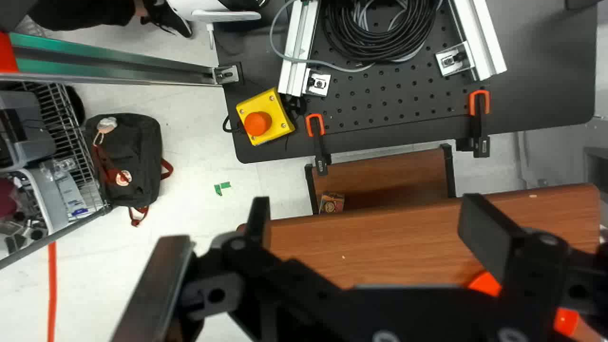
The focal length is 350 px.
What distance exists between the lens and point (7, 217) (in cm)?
127.8

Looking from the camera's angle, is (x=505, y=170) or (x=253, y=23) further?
(x=505, y=170)

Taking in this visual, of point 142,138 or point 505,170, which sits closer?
point 505,170

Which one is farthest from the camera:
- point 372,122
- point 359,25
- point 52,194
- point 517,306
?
point 52,194

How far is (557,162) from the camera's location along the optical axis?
96.0 centimetres

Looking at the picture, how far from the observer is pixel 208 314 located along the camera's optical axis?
11.3cm

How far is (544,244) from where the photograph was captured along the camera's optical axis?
11.5 cm

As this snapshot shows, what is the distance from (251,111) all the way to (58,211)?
47.22 inches

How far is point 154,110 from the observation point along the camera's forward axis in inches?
56.77

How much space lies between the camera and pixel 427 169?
3.377 feet

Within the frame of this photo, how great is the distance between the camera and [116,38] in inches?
54.60

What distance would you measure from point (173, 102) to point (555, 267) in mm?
1494

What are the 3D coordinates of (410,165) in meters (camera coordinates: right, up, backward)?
(0.312, 0.020, -1.035)

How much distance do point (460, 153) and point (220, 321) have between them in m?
1.299

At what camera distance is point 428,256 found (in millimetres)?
613

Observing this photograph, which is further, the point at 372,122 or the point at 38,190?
the point at 38,190

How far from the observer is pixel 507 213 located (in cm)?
57.4

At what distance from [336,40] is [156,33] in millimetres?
1063

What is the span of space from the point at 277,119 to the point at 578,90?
47.3 cm

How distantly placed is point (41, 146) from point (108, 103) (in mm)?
295

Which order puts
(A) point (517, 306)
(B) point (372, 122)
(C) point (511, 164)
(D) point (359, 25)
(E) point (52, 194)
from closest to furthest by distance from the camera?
(A) point (517, 306) → (D) point (359, 25) → (B) point (372, 122) → (C) point (511, 164) → (E) point (52, 194)

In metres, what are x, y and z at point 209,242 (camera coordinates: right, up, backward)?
(-0.428, -0.311, -1.547)

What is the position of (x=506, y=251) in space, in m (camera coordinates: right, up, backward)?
(0.073, -0.029, -0.127)
